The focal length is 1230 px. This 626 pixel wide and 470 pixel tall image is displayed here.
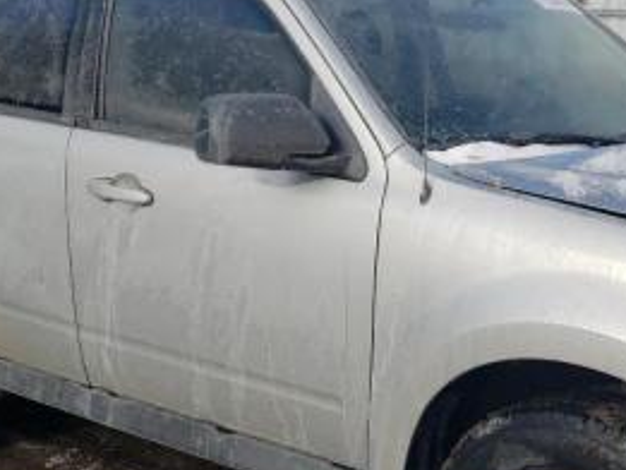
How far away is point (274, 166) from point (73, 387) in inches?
50.8

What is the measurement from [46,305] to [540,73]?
1.66 metres

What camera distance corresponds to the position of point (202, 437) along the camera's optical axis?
11.6 ft

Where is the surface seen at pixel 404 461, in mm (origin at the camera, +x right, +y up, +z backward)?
(221, -549, -2963)

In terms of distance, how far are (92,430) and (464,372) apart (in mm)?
2569

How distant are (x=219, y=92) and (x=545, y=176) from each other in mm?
1036

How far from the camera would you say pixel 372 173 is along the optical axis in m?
3.00

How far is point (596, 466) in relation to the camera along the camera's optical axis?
2555 mm

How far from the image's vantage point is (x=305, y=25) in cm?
326

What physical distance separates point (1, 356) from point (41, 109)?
844mm

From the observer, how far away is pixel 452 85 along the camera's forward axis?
332 centimetres

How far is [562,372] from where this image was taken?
8.90ft

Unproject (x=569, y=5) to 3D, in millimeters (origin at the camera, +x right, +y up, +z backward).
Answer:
(869, 777, -4126)

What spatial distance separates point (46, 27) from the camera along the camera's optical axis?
13.1 feet

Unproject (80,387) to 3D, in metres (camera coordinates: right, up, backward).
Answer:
(-0.71, -0.47, -3.91)

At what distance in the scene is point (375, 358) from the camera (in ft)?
9.77

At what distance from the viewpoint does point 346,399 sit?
3066 mm

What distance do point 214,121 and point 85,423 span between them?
7.93ft
